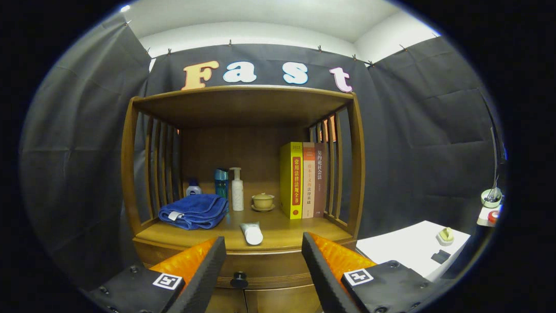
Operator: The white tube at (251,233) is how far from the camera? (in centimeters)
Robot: 30.9 cm
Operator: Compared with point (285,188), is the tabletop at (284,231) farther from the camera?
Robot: no
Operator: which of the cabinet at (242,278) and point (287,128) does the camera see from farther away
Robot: point (287,128)
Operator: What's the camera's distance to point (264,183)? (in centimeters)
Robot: 65.6 cm
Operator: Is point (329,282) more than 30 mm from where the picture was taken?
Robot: yes
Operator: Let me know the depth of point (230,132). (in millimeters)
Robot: 642 mm
